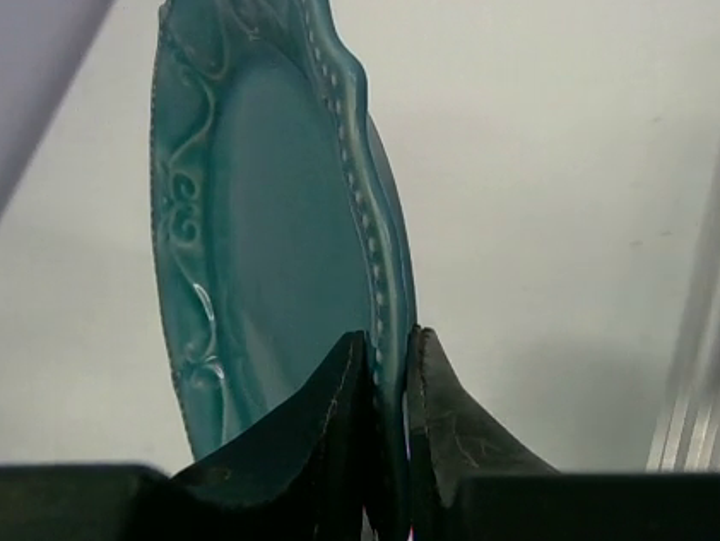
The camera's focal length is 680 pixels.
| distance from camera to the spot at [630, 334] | 395mm |
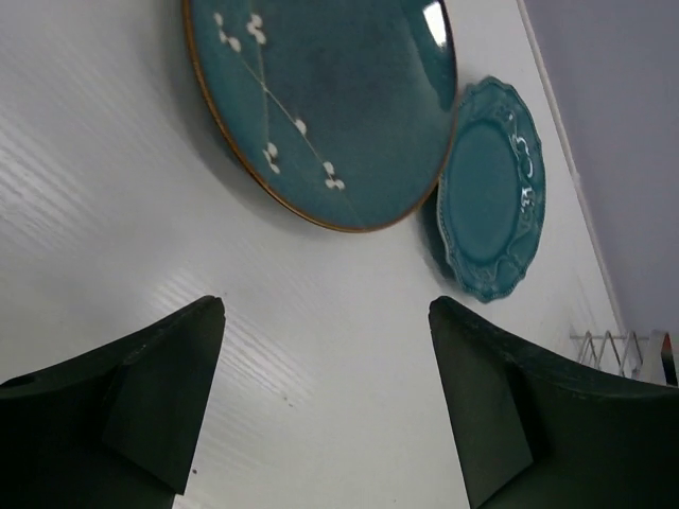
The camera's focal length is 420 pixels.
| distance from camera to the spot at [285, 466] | 265mm |
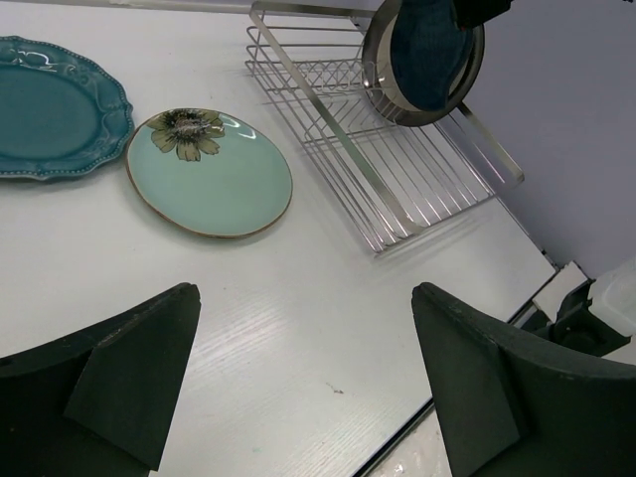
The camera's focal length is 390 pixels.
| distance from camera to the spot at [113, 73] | 505mm |
